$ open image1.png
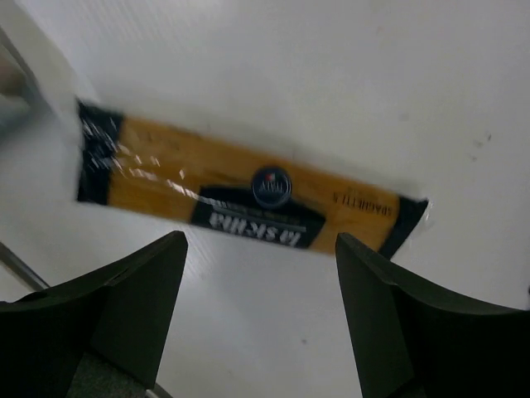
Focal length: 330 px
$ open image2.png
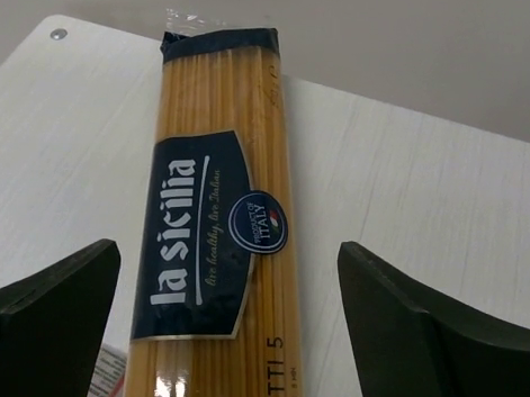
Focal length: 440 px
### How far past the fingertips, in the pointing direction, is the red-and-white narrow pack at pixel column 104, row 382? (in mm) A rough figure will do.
55 mm

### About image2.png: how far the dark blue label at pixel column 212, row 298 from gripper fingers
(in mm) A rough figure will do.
44 mm

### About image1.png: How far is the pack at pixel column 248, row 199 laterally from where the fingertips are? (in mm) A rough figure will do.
12 mm to the left

